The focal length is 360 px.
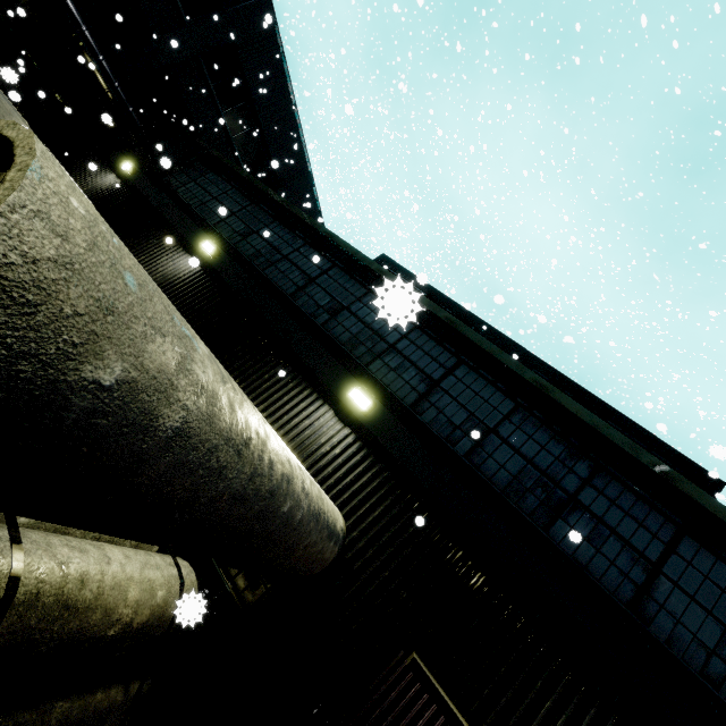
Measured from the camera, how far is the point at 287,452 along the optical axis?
2.98 meters

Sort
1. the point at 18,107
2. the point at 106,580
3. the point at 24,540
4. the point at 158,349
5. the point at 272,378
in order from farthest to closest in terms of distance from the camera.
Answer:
the point at 18,107, the point at 272,378, the point at 106,580, the point at 24,540, the point at 158,349

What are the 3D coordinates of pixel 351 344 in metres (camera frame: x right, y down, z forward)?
(-0.24, -0.38, 7.34)

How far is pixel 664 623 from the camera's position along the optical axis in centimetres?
446

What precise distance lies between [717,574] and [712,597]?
0.98 feet

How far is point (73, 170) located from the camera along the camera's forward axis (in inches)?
497

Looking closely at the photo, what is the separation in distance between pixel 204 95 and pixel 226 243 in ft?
41.9

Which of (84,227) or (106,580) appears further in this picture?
(106,580)

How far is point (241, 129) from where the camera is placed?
750 inches

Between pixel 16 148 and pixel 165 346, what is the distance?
700mm

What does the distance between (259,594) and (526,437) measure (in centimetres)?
468

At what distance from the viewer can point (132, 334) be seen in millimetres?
1251

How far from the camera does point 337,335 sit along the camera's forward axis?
7504 millimetres

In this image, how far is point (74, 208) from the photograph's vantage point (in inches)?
42.6

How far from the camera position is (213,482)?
74.0 inches

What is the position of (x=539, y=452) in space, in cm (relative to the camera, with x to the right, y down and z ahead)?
(279, 141, 575)

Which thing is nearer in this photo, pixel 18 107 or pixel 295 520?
pixel 295 520

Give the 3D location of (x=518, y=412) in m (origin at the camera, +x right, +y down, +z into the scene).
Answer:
(2.64, 0.84, 6.15)

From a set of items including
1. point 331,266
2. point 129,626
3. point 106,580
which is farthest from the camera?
point 331,266

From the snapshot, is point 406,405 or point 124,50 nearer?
point 406,405

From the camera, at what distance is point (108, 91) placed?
13.7 meters

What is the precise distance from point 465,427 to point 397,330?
7.83ft

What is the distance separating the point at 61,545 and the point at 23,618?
624mm
